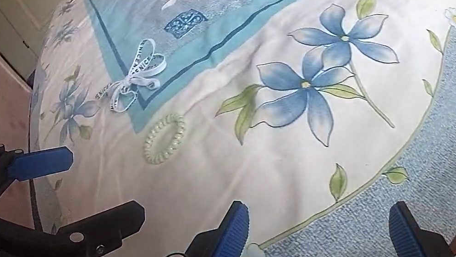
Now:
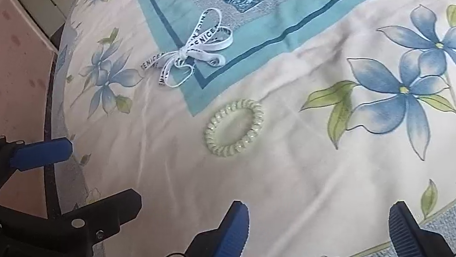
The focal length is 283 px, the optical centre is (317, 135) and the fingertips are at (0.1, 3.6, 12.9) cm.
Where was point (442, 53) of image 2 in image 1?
[346, 44]
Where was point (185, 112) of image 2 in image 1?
[131, 131]
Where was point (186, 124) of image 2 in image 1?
[131, 141]
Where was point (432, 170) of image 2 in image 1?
[339, 155]
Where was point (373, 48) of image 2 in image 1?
[281, 52]
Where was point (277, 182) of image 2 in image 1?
[195, 180]
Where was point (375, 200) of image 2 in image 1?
[281, 188]
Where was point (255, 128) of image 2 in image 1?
[178, 136]
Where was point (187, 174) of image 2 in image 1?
[131, 183]
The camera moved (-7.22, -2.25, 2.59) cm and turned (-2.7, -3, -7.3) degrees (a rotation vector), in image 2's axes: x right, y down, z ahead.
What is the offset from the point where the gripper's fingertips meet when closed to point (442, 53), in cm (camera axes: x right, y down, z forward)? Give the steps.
Match in image 1: (346, 44)
Lens distortion: too large to triangulate
Estimated depth ≈ 28.1 cm
Right of the camera ≈ 13.7 cm
Down from the camera ≈ -9.1 cm
From the fingertips = (right, down, depth) − fingertips = (13.7, -9.1, 28.1) − (0.1, 3.6, 12.9) = (13.6, -12.7, 15.2) cm
Would closing now pinch that exact spot? no
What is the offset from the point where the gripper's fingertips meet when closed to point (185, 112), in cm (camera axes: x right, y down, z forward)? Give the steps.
Match in image 1: (131, 131)
Lens distortion: too large to triangulate
Estimated depth ≈ 29.1 cm
Right of the camera ≈ -14.7 cm
Down from the camera ≈ -2.6 cm
From the fingertips = (right, down, depth) − fingertips = (-14.7, -2.6, 29.1) − (0.1, 3.6, 12.9) = (-14.8, -6.2, 16.2) cm
Would closing now pinch that exact spot? no
